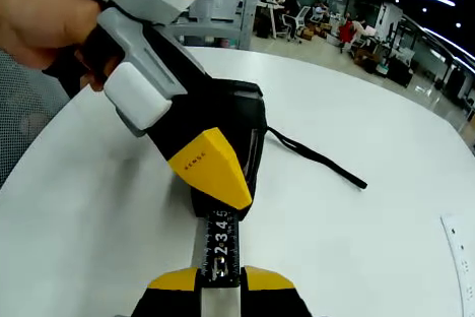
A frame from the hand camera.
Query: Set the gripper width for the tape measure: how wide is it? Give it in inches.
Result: ~0.8 in
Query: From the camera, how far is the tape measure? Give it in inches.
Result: ~4.6 in
